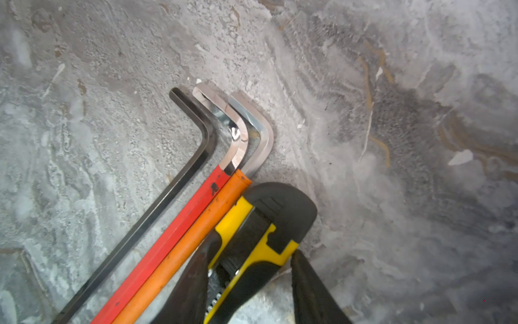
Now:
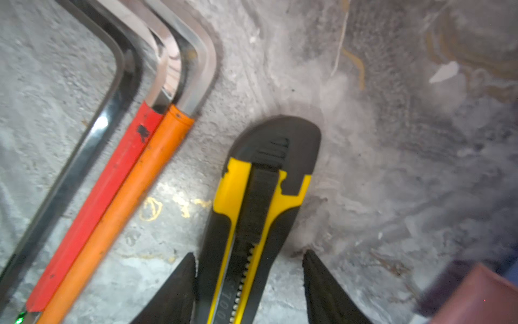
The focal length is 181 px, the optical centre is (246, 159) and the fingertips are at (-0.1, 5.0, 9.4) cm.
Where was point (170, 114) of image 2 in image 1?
[236, 176]
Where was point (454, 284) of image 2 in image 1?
out of view
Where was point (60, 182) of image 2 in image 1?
[144, 220]
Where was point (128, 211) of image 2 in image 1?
[190, 250]
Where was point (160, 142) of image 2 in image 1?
[225, 196]
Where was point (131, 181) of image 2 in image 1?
[198, 225]
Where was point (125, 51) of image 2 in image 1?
[210, 129]
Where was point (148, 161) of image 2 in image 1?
[214, 210]
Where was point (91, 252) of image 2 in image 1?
[153, 285]
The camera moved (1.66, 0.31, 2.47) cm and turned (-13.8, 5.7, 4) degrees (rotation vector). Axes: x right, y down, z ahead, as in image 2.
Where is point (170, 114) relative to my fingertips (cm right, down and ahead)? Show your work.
Match in image 1: (236, 176)
Lens distortion: small
Corrected for the turn = (236, 176) rotated by (13.8, -5.7, -4) degrees = (217, 133)
Parallax in x = 217 − 170 = 47 px
Pixels from centre = 217 − 246 = -29 px
Depth = (focal length × move right − pixels from centre × move ahead) / parallax = (181 × 1.66 − (-29) × 2.47) / 47 = (300.46 − (-71.63)) / 47 = 372.09 / 47 = 7.9 cm
Right of the camera ≈ -3.3 cm
Down from the camera ≈ -1.8 cm
Offset = (right, down, depth) − fingertips = (-3.3, -1.8, 7.9) − (-0.1, 5.0, 9.4) = (-3.2, -6.8, -1.5) cm
If I closed now, would that point be between the fingertips? no
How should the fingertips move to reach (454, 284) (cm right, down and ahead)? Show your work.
Match in image 1: out of view, so can't triangulate
Depth ≈ 10.2 cm
Right of the camera ≈ 11.8 cm
Down from the camera ≈ 6.6 cm
Offset = (right, down, depth) − fingertips = (11.8, 6.6, 10.2) − (-0.1, 5.0, 9.4) = (11.9, 1.6, 0.8) cm
If I closed now, would that point be between the fingertips? no
